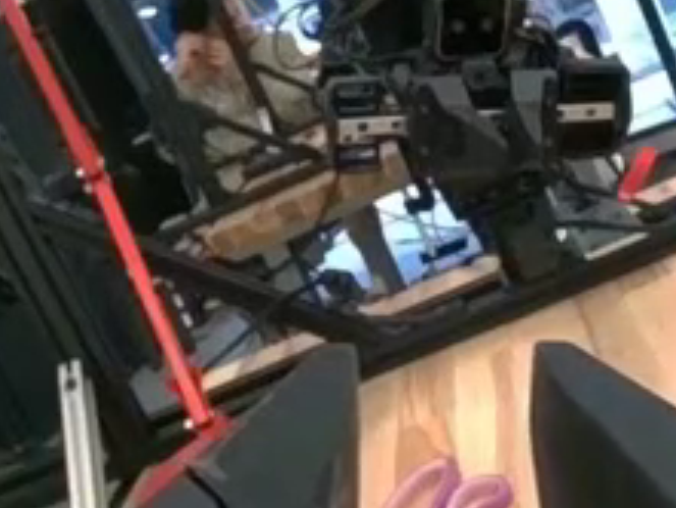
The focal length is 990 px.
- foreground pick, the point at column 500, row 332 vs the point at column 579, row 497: point at column 579, row 497
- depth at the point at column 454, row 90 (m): 0.583
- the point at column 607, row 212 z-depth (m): 0.776
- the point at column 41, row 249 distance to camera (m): 0.754
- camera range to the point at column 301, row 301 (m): 0.857
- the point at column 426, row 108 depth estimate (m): 0.579
